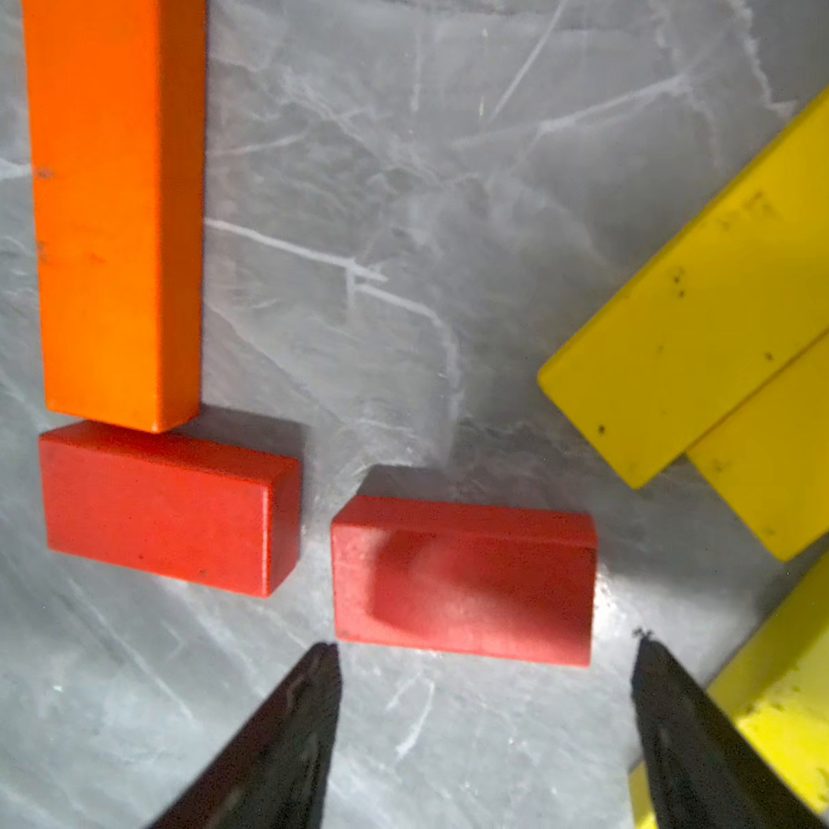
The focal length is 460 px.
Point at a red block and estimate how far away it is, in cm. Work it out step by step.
Position in the image: (162, 507)
Edges: (42, 481), (299, 532)
Apparent size = sqrt((299 - 42)**2 + (532 - 481)**2) = 262 px
True size ~ 6.2 cm
Depth = focal length * true size / apparent size = 460 * 6.2 / 262 = 10.9 cm
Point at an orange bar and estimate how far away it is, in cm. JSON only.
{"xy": [116, 208], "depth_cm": 9.6}
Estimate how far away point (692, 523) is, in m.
0.11
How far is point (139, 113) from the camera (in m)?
0.09
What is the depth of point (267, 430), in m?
0.12
